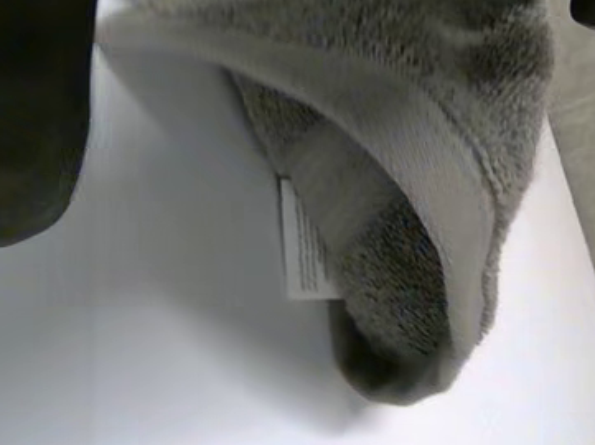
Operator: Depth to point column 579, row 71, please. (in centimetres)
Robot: 66 cm.
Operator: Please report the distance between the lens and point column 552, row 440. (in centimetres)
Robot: 42 cm.
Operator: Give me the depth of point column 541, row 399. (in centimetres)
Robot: 43 cm.
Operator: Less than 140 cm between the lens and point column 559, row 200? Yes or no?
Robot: Yes.
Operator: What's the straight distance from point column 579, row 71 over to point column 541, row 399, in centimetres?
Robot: 39 cm.
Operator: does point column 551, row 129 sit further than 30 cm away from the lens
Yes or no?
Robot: Yes.
